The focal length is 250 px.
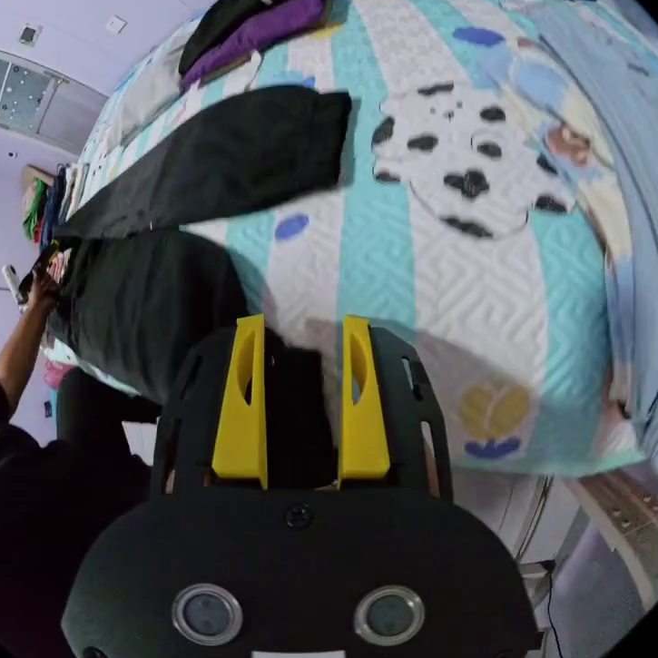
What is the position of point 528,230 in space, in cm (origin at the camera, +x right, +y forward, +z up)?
(16.4, 16.3, 7.7)

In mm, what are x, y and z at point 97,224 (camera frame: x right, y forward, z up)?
(-553, 423, 251)

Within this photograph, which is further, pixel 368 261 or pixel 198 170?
pixel 198 170

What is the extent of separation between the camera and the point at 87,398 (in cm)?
52.2

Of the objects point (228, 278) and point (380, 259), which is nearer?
point (380, 259)

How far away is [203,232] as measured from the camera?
1.000 ft

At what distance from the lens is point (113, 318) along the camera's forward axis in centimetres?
38.0

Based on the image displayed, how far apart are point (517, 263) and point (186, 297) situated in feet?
1.104

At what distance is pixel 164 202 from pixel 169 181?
0.044m

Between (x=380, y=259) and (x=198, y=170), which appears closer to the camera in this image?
(x=380, y=259)

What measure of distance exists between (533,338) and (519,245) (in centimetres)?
7.2

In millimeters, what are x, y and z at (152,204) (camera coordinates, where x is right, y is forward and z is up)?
(-310, 351, 220)

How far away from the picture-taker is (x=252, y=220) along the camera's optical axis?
27.7 cm

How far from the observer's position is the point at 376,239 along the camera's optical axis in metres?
0.216

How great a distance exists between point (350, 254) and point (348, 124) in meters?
0.171

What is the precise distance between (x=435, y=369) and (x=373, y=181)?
0.607ft

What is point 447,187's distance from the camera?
0.637ft

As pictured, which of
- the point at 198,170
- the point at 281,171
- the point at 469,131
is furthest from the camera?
the point at 198,170

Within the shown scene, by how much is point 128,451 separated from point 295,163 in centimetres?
81.9

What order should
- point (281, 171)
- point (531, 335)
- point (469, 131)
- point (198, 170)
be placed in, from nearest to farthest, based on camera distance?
point (531, 335) → point (469, 131) → point (281, 171) → point (198, 170)

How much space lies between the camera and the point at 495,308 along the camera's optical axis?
0.556 ft

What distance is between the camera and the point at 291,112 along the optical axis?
0.808ft

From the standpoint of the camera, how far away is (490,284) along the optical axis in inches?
6.78
